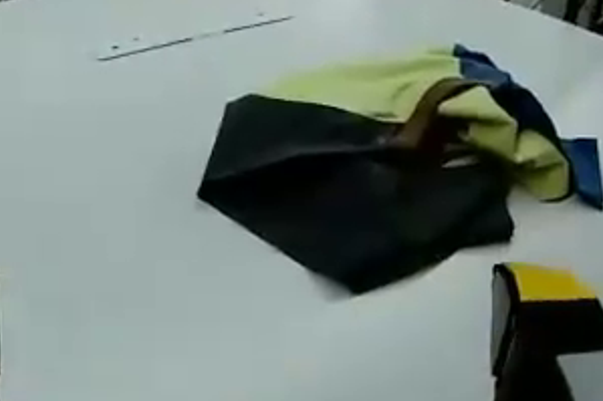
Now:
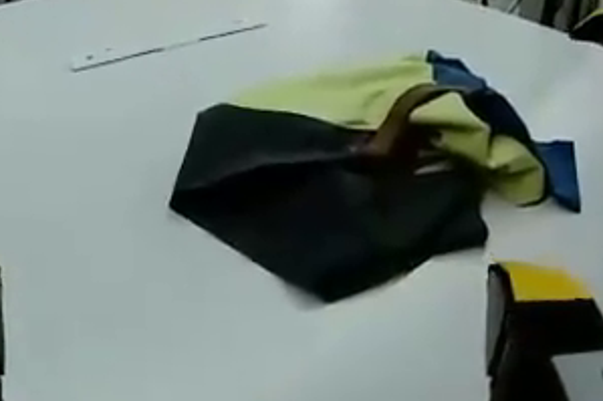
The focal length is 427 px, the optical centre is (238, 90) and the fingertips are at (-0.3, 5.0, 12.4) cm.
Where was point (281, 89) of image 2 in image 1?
[309, 81]
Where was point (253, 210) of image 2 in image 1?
[281, 201]
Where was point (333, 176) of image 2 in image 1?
[361, 168]
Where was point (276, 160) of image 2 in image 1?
[306, 151]
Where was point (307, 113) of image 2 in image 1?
[336, 105]
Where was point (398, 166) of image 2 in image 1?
[426, 159]
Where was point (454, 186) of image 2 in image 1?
[481, 180]
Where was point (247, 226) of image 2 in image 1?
[275, 217]
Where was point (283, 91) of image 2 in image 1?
[311, 83]
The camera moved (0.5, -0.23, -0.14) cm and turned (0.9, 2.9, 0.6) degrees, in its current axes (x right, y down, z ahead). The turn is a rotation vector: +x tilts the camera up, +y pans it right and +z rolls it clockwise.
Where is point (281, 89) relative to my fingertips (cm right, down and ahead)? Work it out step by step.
In image 1: (309, 81)
Lens distortion: small
With the camera's turn undone = (309, 81) rotated by (-0.9, -2.9, -0.6) degrees = (287, 87)
Disparity in x = 287 - 281 = 6 px, too small to triangulate
Estimated depth ~ 35.0 cm
Right of the camera = (x - centre x) * depth / focal length = (281 - 238) * 35.0 / 427 = 3.5 cm
Down from the camera = (y - centre y) * depth / focal length = (89 - 90) * 35.0 / 427 = -0.1 cm
From the fingertips = (right, down, depth) - fingertips = (3.5, -0.1, 35.0) - (-0.3, 5.0, 12.4) = (3.8, -5.1, 22.6) cm
Would the fingertips close on that exact spot? no
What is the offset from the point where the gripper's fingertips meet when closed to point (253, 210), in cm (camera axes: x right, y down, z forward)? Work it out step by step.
In image 1: (281, 201)
Lens distortion: small
With the camera's turn undone = (281, 201) rotated by (-0.9, -2.9, -0.6) degrees = (261, 207)
Disparity in x = 261 - 253 = 8 px, too small to triangulate
Estimated depth ~ 26.3 cm
Right of the camera ~ 0.9 cm
Down from the camera ~ 7.6 cm
From the fingertips = (right, down, depth) - fingertips = (0.9, 7.6, 26.3) - (-0.3, 5.0, 12.4) = (1.2, 2.6, 13.9) cm
Would the fingertips close on that exact spot? no
